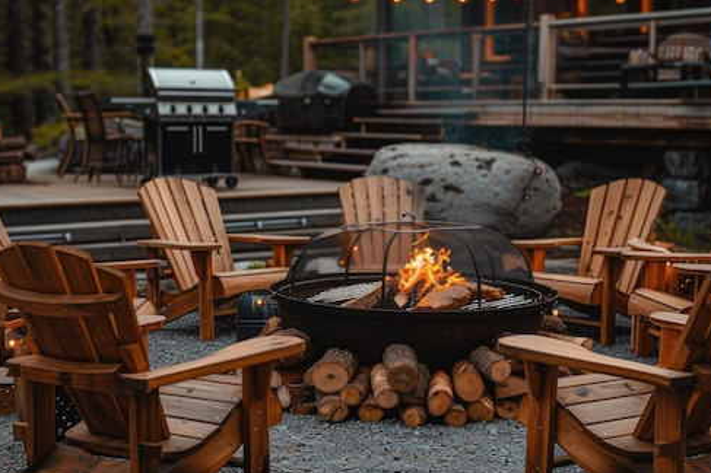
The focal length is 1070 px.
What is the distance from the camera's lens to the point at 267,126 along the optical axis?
13305 mm

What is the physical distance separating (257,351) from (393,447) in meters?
1.23

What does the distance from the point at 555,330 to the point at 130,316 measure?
3.13 meters

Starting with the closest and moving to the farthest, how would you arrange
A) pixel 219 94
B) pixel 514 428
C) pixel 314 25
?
pixel 514 428
pixel 219 94
pixel 314 25

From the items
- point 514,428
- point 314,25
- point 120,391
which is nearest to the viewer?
point 120,391

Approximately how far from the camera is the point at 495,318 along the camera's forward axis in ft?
15.8

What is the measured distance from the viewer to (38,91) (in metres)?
20.2

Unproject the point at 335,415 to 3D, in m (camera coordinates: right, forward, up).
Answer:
(-0.09, 4.80, -0.81)

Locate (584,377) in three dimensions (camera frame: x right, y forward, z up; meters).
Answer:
(0.86, 3.98, -0.53)

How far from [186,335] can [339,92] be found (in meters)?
7.50

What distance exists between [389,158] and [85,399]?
5.81 metres

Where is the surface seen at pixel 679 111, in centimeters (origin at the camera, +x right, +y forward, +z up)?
(306, 1011, 118)

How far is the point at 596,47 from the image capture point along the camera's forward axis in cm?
1497

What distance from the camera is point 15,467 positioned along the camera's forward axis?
404 cm

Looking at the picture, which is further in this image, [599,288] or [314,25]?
[314,25]

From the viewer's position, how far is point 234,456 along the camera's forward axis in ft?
13.0

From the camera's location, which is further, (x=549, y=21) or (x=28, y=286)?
(x=549, y=21)

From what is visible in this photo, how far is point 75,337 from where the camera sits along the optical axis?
316 centimetres

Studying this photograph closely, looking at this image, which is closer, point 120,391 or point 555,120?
point 120,391

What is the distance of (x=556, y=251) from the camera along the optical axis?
9.60 meters

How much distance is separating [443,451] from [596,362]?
4.11ft

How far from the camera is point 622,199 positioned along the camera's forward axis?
6.91 metres

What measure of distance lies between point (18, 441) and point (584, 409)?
2268 millimetres
